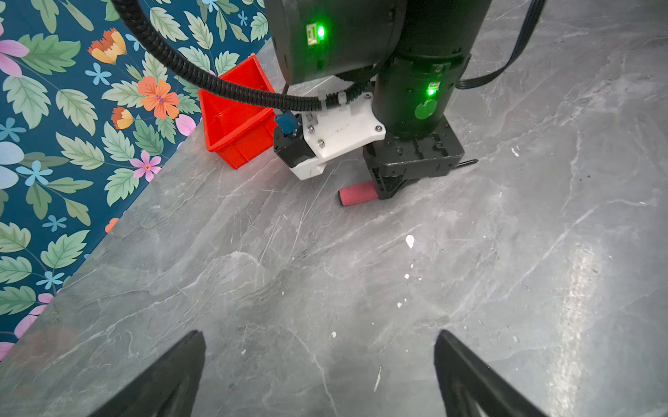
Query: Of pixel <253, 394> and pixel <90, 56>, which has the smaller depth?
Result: Pixel <253, 394> is closer.
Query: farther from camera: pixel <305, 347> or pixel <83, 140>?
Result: Pixel <83, 140> is more distant.
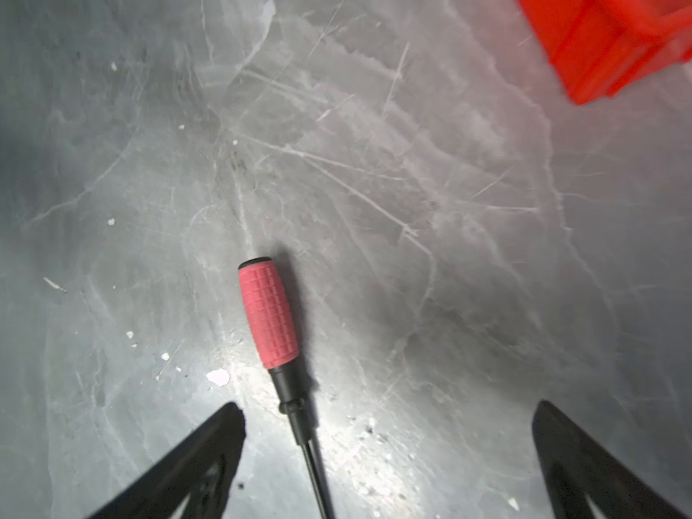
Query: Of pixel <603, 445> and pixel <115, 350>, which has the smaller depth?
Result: Pixel <603, 445> is closer.
